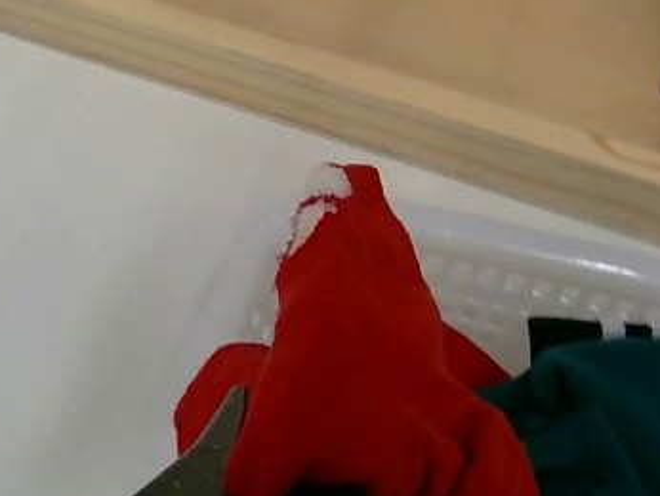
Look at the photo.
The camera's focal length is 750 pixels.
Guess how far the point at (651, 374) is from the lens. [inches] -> 10.1in
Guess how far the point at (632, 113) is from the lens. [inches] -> 16.7in
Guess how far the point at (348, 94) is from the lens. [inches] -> 15.0in
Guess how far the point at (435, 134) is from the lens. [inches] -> 15.1in
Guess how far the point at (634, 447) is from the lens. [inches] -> 9.5in
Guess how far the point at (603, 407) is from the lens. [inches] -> 9.6in
